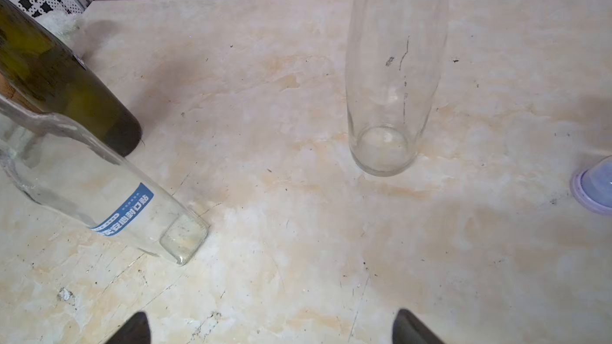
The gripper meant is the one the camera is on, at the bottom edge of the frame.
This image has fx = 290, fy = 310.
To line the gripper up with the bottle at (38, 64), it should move 10.1in left and 1.4in up.
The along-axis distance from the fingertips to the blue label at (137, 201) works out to 5.9in.
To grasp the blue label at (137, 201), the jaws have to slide left.
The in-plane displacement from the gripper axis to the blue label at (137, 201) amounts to 4.5in left and 2.0in down.
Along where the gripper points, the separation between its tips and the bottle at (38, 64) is 10.7in.
